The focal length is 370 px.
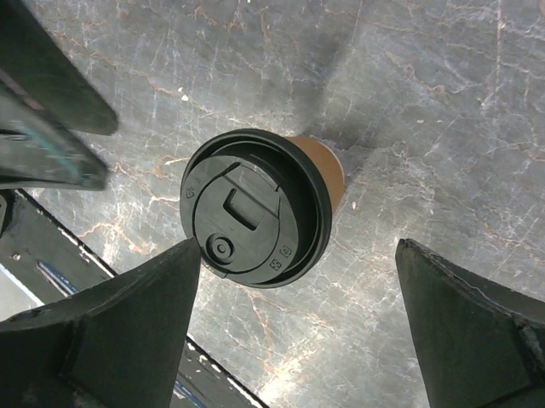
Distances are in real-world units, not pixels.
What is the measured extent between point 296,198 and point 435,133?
117mm

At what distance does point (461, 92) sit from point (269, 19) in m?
0.139

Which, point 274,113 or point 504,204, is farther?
point 274,113

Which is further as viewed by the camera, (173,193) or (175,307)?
(173,193)

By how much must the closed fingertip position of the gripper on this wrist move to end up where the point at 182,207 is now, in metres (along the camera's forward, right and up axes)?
(0.054, -0.058, 0.015)

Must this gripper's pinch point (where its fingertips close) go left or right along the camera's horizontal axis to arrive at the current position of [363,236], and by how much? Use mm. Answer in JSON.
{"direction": "right", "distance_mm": 58}

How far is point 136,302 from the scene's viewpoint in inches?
3.71

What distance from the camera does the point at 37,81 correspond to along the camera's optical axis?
18.5cm

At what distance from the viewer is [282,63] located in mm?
264

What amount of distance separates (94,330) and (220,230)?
0.123 m

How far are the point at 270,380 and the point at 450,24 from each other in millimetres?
330

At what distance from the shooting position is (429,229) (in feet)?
0.822

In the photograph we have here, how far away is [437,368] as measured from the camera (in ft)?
0.336

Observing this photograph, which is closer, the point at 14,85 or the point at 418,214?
the point at 14,85

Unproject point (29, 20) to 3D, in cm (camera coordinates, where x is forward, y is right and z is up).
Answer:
(17.3, -10.8, 8.2)

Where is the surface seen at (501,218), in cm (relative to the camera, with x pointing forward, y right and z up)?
(22.9, 15.0, -0.9)

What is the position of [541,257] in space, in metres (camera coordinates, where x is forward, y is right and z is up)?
(0.225, 0.175, -0.035)

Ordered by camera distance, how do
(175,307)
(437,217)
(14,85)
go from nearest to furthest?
(175,307)
(14,85)
(437,217)

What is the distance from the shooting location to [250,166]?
17.6cm

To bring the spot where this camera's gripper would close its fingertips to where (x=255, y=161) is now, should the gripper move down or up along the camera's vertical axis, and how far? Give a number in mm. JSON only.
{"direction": "up", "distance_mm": 37}

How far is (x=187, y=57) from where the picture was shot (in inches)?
11.64

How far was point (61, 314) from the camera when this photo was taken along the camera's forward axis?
0.077 meters

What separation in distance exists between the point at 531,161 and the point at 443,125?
0.187 ft

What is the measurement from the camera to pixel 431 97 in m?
0.228

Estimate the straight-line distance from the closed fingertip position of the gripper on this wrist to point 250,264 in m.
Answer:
0.053

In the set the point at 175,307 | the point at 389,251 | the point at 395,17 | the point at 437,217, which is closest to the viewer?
the point at 175,307
